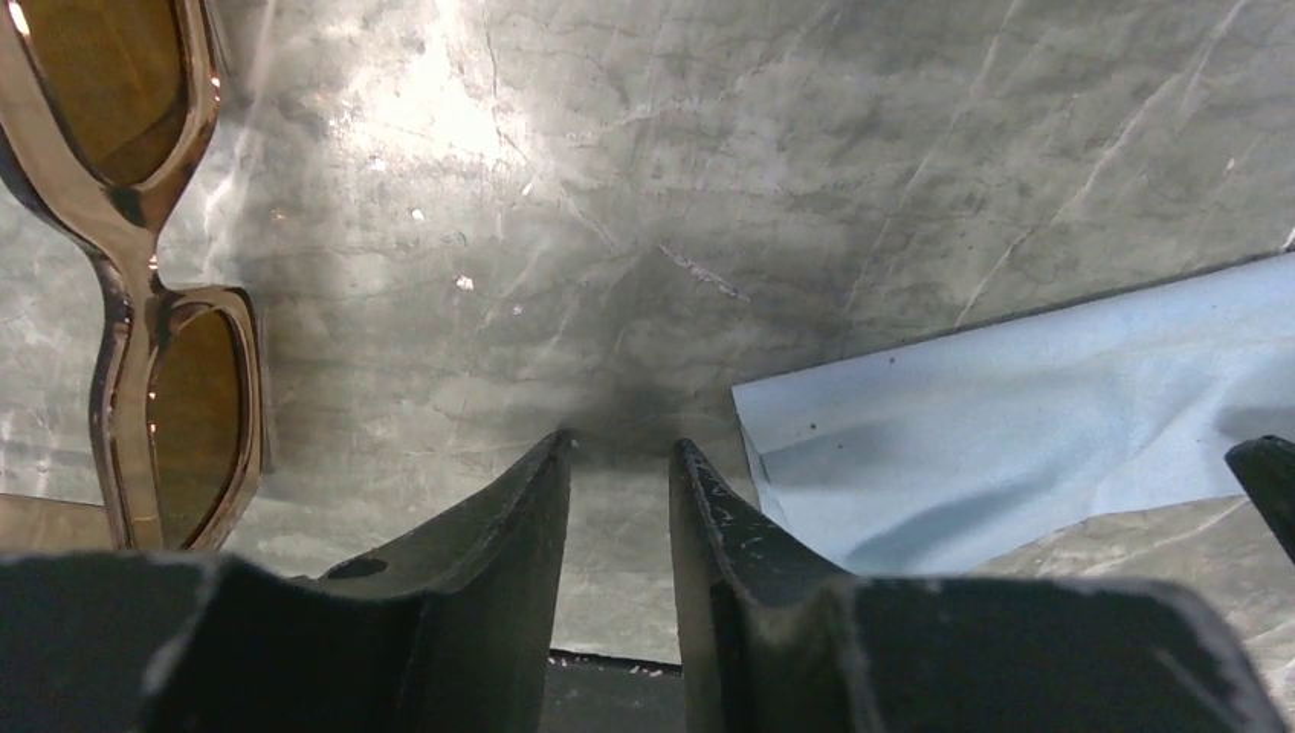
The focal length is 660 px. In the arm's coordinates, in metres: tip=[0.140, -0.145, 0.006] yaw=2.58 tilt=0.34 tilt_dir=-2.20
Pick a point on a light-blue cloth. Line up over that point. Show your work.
Light-blue cloth: pixel (936, 449)
Where the gripper would land: (618, 443)
Gap right in the image ≈ 0.073 m
Gap up in the image ≈ 0.001 m
Image right, in the arm's axes = (cos(yaw), sin(yaw)) = (cos(2.58), sin(2.58)) = (-0.846, 0.533)
Image up, in the arm's axes = (-sin(yaw), cos(yaw)) = (-0.533, -0.846)
Move = gap right * image right + gap up * image up = 0.073 * (-0.846, 0.533) + 0.001 * (-0.533, -0.846) = (-0.062, 0.038) m
Goal = tip + move = (0.140, -0.145) + (-0.062, 0.038) = (0.078, -0.107) m
Distance to move = sqrt((-0.062)^2 + 0.038^2) = 0.073 m
Lined up to begin with (within 0.02 m)? 0.073 >= 0.02, so no
